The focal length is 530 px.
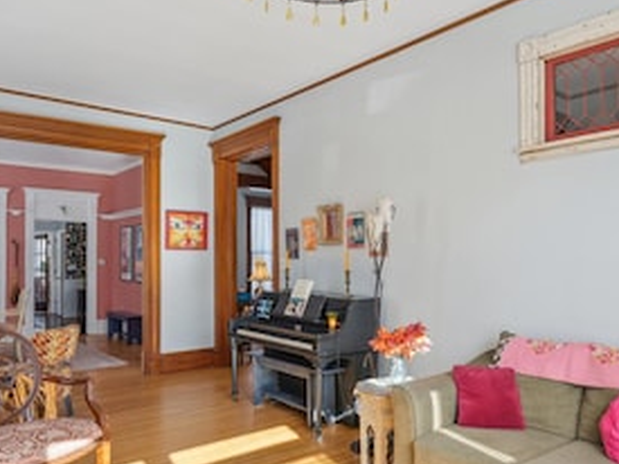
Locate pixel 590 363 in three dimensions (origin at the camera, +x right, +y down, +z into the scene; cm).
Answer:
(148, 69, 253)

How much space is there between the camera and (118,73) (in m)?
5.16

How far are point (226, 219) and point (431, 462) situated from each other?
15.9ft

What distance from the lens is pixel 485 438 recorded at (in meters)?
2.46

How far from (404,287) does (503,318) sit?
36.7 inches

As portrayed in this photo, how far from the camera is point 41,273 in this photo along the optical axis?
10862 mm

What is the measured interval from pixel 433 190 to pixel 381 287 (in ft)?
2.94

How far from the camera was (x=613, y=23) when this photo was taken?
2777mm

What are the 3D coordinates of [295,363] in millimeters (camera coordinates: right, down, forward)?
(-66, 1116, 4436)

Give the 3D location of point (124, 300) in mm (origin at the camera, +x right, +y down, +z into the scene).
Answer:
(-2923, 1201, 9400)

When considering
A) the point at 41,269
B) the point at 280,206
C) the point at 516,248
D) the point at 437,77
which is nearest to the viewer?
the point at 516,248

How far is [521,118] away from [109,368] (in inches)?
223

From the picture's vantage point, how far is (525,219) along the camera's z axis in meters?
3.16

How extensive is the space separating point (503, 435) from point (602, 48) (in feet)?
7.28

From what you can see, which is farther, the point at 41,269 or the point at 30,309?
the point at 41,269

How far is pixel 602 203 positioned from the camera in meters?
2.76

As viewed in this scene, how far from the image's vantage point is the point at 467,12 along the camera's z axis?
3.60 meters

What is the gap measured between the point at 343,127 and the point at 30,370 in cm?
302

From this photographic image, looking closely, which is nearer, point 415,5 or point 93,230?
point 415,5

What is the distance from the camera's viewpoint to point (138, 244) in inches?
358

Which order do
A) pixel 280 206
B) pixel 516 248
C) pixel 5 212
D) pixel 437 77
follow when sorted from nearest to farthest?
1. pixel 516 248
2. pixel 437 77
3. pixel 280 206
4. pixel 5 212

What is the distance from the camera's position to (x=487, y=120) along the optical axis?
346 cm

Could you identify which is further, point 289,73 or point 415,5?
point 289,73
